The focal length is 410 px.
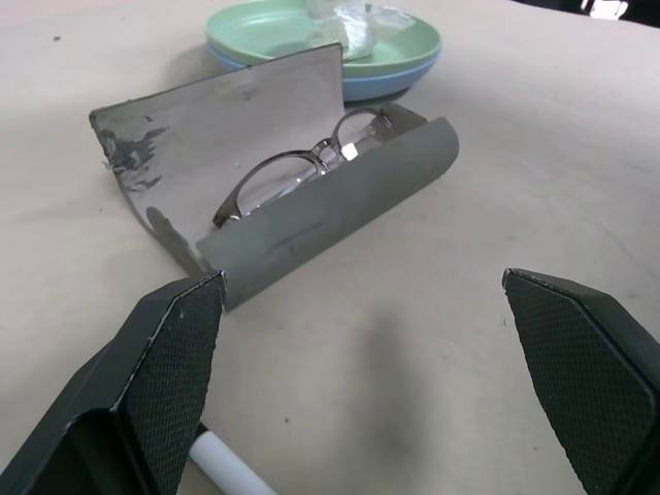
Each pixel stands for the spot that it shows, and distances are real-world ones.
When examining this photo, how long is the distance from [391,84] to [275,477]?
23.4cm

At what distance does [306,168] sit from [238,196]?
4.0cm

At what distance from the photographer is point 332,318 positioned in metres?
0.156

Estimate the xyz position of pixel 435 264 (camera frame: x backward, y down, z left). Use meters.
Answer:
(-0.179, 0.007, -0.046)

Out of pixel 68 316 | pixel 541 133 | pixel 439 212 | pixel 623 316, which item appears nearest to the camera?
pixel 623 316

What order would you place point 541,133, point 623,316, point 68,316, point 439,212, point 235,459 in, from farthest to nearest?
point 541,133
point 439,212
point 68,316
point 235,459
point 623,316

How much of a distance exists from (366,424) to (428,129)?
15.0 cm

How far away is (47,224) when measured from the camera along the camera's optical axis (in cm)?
18.7

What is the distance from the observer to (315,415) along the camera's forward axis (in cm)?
12.7

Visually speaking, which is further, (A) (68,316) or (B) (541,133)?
(B) (541,133)

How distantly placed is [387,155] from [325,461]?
0.446 ft

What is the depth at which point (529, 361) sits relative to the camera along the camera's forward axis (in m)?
0.092

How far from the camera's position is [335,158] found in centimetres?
22.0

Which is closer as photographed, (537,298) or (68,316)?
(537,298)

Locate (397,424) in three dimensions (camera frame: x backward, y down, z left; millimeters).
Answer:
(-126, 55, -21)

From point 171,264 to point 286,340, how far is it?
63mm

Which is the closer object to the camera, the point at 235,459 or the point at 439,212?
the point at 235,459

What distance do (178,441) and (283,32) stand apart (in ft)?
1.151

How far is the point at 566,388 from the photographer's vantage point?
3.02 inches

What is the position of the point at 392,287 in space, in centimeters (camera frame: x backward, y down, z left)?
(-16.9, 1.6, -2.6)

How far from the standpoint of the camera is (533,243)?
0.192m

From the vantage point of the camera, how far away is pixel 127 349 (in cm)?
6.4

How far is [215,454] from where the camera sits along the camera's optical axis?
11.0cm
